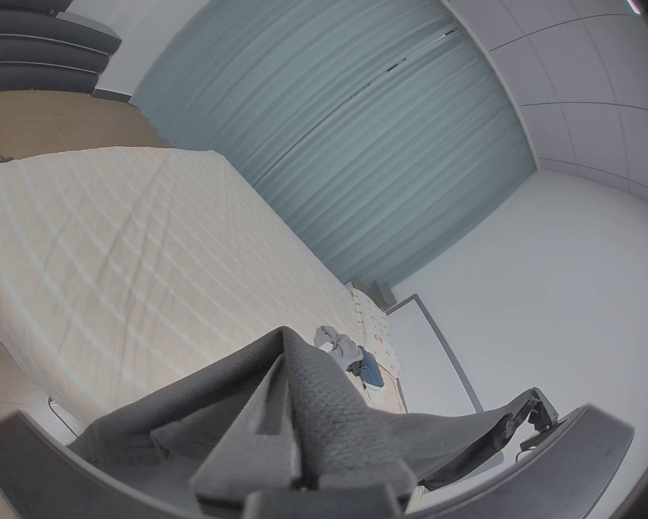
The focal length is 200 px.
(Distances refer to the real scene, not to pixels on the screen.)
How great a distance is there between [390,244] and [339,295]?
32.33 inches

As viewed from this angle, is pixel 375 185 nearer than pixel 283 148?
No

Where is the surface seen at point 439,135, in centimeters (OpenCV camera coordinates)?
(103.1, -106.0, 149.5)

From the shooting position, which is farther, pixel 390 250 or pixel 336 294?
pixel 390 250

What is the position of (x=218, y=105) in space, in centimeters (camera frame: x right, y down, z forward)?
(-86.8, -129.6, 131.2)

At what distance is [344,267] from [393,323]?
0.706m

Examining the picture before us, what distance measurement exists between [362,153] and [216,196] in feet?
4.040

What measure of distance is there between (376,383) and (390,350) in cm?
46.6

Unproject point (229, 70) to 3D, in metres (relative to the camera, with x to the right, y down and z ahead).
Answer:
(-0.746, -1.568, 1.181)

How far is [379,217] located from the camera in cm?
182.5

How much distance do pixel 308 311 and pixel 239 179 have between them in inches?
38.96

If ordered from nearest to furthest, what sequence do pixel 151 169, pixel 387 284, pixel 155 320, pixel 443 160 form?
pixel 155 320 → pixel 151 169 → pixel 443 160 → pixel 387 284

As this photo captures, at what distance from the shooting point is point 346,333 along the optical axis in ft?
3.826

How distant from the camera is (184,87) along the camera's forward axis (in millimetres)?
1192

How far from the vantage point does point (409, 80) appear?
1.285 meters

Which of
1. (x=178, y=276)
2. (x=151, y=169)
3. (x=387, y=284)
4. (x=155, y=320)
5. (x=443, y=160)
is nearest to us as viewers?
(x=155, y=320)

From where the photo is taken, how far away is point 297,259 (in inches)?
49.40

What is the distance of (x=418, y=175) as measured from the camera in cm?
165.8

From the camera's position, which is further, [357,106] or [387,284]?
[387,284]

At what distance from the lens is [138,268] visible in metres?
0.376

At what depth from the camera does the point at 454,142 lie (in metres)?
1.521

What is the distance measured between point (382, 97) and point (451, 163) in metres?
0.841

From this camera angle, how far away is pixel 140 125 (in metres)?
1.176
